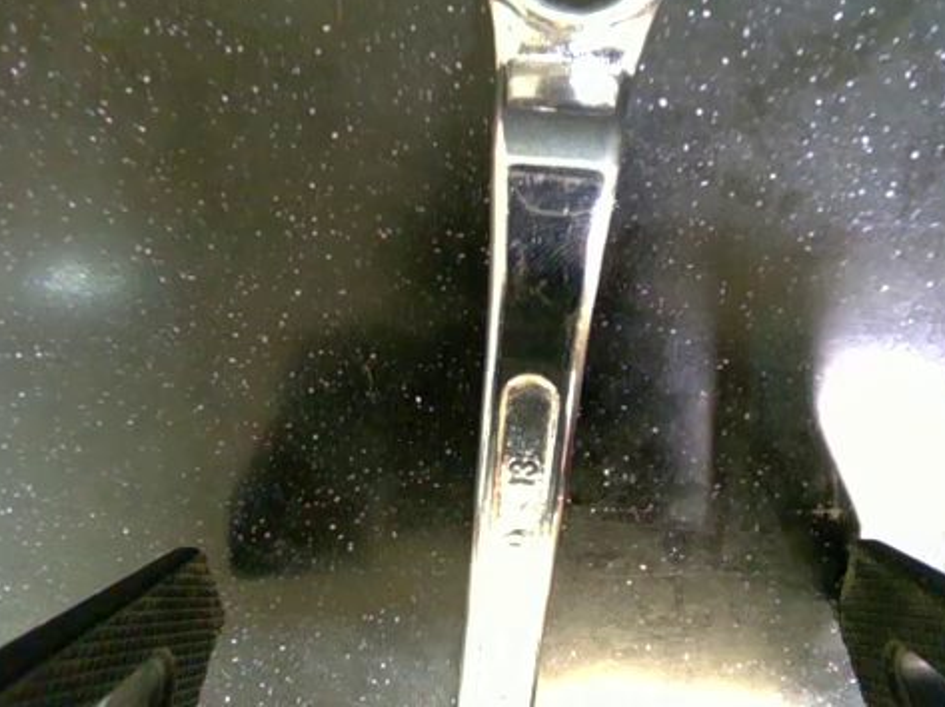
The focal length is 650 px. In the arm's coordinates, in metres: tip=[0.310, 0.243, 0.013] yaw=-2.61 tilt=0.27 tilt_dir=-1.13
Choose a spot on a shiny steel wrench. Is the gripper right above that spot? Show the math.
Shiny steel wrench: pixel (536, 390)
Spot straight below the gripper: (514, 570)
Offset right in the picture ≈ 0.003 m
Offset up in the picture ≈ 0.029 m
Picture right, in the arm's axes = (cos(yaw), sin(yaw)) = (cos(-2.61), sin(-2.61)) = (-0.862, -0.507)
Picture up, in the arm's axes = (-sin(yaw), cos(yaw)) = (0.507, -0.862)
Move = offset right × picture right + offset up × picture up = 0.003 × (-0.862, -0.507) + 0.029 × (0.507, -0.862) = (0.012, -0.027) m
Goal = tip + move = (0.310, 0.243) + (0.012, -0.027) = (0.322, 0.216) m
Length of the move = √(0.012² + (-0.027)²) = 0.030 m
Lined up (within 0.02 m)? 0.030 ≥ 0.02, so no
